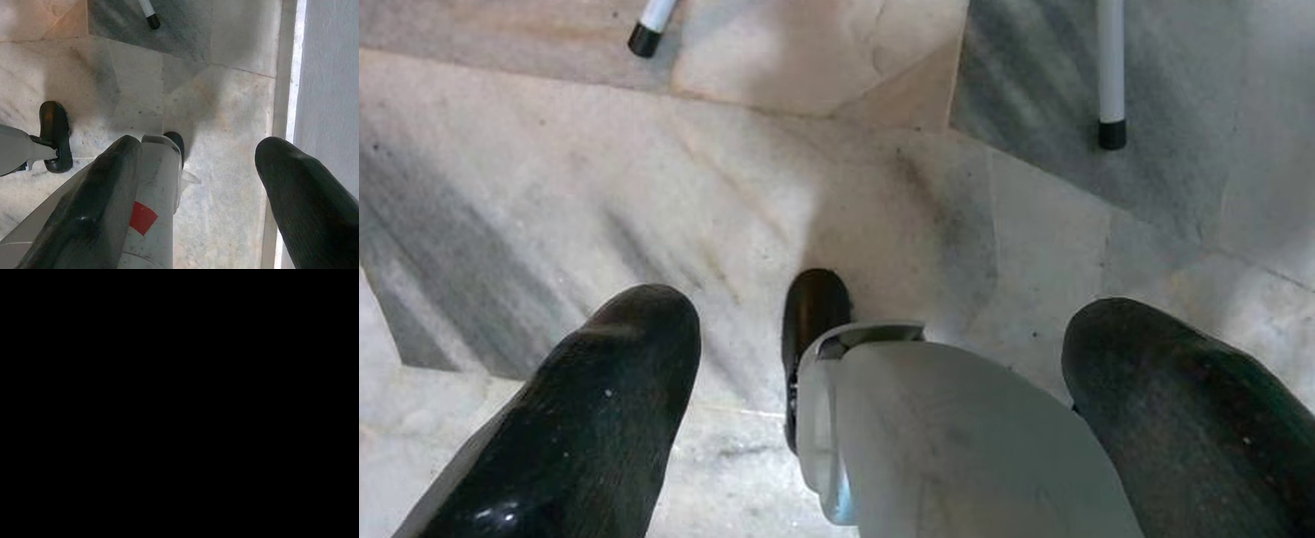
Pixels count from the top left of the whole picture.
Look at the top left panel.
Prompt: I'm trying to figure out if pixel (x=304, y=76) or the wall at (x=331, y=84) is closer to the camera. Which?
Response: I'd say the wall at (x=331, y=84).

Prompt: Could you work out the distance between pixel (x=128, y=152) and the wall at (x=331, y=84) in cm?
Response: Around 41.4 cm.

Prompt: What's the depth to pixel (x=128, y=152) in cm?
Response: I'd estimate 8.2 cm.

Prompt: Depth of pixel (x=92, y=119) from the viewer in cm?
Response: Depth: 61.7 cm.

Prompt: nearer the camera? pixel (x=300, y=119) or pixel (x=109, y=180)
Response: The closer one is pixel (x=109, y=180).

